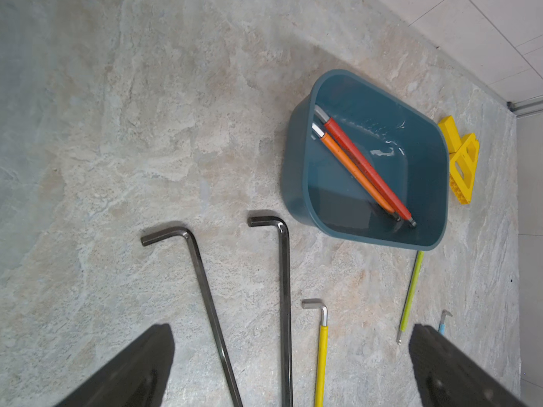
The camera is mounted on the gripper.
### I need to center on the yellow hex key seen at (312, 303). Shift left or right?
Aligning the TCP with the yellow hex key seen at (312, 303) requires a shift to the right.

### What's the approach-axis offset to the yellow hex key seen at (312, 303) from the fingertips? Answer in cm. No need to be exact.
The approach depth from the fingertips to the yellow hex key seen at (312, 303) is about 15 cm.

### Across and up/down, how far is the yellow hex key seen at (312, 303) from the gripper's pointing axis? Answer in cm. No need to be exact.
To center the yellow hex key seen at (312, 303) on the tool axis, the gripper moves 2 cm right and 16 cm down.

